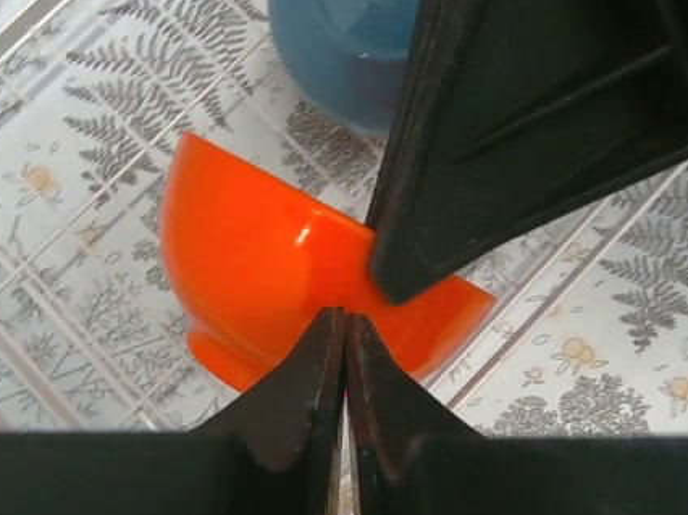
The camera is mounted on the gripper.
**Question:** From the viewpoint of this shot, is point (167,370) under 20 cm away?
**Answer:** no

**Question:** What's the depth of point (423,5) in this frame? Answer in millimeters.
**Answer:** That's 143 mm.

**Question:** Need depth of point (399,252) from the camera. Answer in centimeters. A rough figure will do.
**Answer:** 15 cm.

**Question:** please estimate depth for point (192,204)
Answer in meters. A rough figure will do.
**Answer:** 0.17 m.

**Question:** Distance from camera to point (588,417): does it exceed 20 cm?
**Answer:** yes

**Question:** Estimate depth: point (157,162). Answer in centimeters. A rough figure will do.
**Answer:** The camera is 34 cm from point (157,162).

